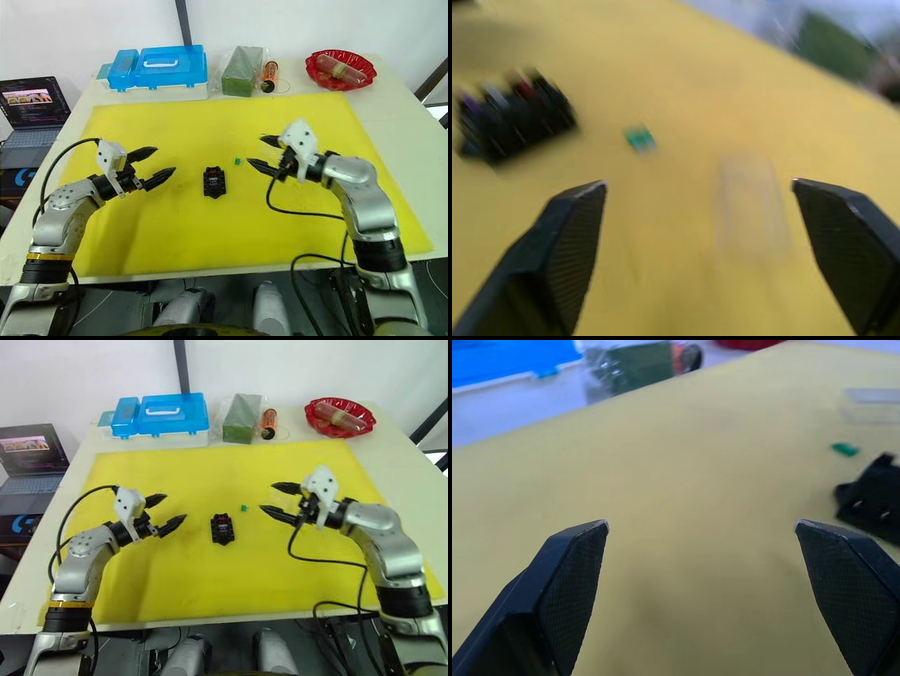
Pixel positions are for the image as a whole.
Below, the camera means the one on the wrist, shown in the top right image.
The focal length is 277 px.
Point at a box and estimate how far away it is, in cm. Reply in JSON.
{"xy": [514, 113], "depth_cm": 16.8}
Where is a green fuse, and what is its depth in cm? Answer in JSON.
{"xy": [639, 138], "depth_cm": 21.0}
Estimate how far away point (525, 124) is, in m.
0.172
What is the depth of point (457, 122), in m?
0.192
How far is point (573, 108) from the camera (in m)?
0.220
